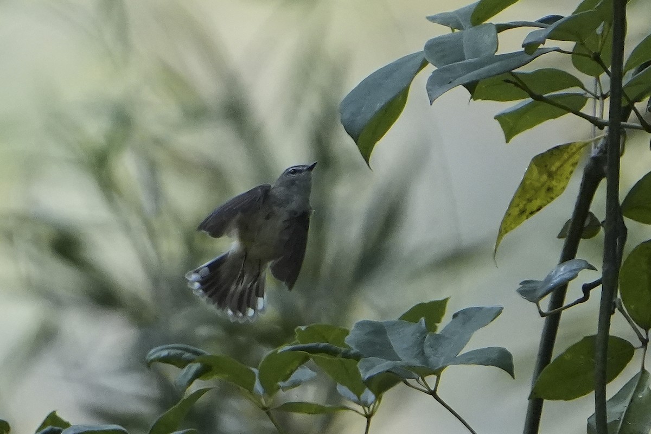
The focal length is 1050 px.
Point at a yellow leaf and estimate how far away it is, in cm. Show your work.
Pixel: (541, 184)
Edge pixels: (492, 254), (595, 137)
Size in the image = √((595 - 492)² + (254 - 137)²) = 156 px
True size ≈ 11.5 cm
Distance = focal length × true size / size in the image = 1050 × 11.5 / 156 = 77.4 cm
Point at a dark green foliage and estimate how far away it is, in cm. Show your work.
Pixel: (579, 369)
Edge pixels: (531, 394), (631, 345)
Size in the image = √((631 - 531)² + (394 - 345)²) = 111 px
True size ≈ 7.4 cm
Distance = focal length × true size / size in the image = 1050 × 7.4 / 111 = 70.0 cm
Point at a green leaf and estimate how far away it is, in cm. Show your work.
Pixel: (476, 70)
Edge pixels: (426, 85), (557, 48)
Size in the image = √((557 - 426)² + (85 - 48)²) = 136 px
True size ≈ 7.9 cm
Distance = focal length × true size / size in the image = 1050 × 7.9 / 136 = 61.0 cm
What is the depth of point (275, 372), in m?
0.739
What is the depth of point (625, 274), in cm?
70.2
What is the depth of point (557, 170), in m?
0.772
